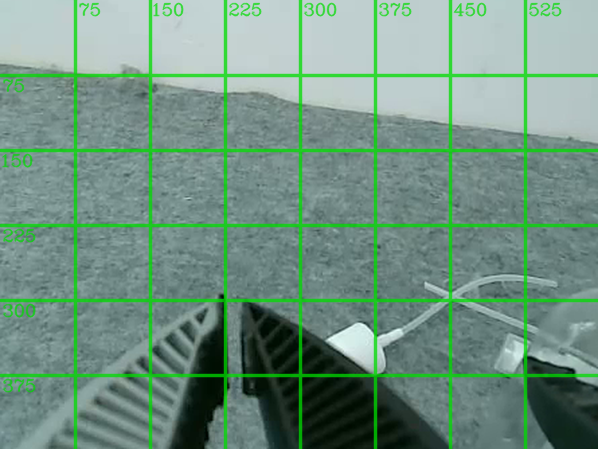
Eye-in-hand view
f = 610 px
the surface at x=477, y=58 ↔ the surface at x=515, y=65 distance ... 3.1 cm
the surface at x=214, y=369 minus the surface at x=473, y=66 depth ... -39.6 cm
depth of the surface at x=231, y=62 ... 54.4 cm
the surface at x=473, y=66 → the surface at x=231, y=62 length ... 21.0 cm
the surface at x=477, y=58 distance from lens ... 50.8 cm
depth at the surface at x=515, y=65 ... 50.8 cm
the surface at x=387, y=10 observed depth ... 49.0 cm
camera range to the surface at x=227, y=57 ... 54.0 cm
